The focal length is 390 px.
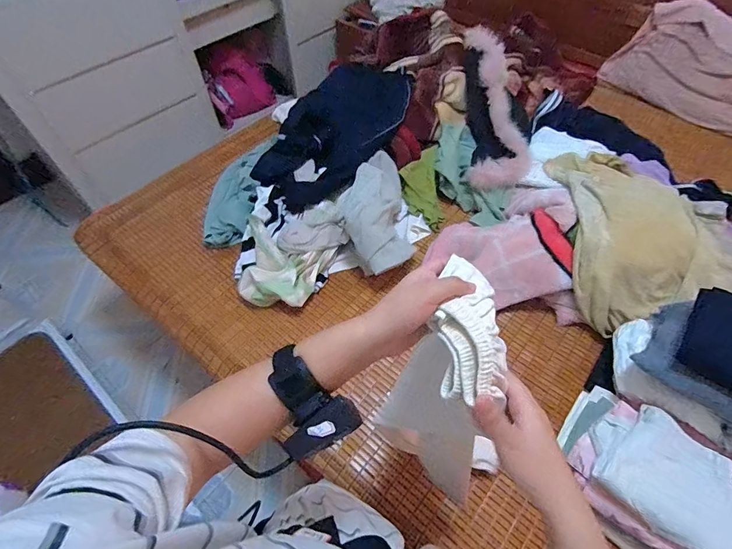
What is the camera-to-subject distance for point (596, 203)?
3.362 feet

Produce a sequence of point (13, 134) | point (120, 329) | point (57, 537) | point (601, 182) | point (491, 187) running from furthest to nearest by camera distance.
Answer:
point (13, 134)
point (120, 329)
point (491, 187)
point (601, 182)
point (57, 537)

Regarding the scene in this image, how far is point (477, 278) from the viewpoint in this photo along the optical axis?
38.9cm

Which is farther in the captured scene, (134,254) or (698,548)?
(134,254)

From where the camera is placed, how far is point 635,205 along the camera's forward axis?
1030 millimetres

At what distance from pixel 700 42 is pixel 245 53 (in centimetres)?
211.0

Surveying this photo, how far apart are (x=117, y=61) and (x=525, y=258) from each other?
179.8 cm

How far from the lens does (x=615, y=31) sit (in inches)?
66.43

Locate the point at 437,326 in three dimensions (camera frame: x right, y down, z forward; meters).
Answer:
(0.067, 0.049, 0.370)

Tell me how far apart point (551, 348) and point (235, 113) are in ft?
7.200

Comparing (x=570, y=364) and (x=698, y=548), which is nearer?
(x=698, y=548)

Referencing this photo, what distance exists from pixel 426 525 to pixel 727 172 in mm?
1632

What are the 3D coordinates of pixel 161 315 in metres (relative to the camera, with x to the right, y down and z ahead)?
(-0.554, 0.110, 1.060)

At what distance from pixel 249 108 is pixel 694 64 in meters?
2.212

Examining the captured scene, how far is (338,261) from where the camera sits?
3.716ft

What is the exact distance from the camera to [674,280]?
0.914 m

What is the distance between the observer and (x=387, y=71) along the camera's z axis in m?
1.426

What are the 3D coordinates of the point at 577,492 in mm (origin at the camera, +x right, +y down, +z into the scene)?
(173, 178, 321)

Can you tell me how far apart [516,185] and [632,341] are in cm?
55.4

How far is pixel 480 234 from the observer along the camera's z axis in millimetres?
1075

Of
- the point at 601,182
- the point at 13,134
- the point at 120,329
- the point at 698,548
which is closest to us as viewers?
the point at 698,548

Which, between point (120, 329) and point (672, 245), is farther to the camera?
point (120, 329)

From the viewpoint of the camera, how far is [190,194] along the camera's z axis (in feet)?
4.341
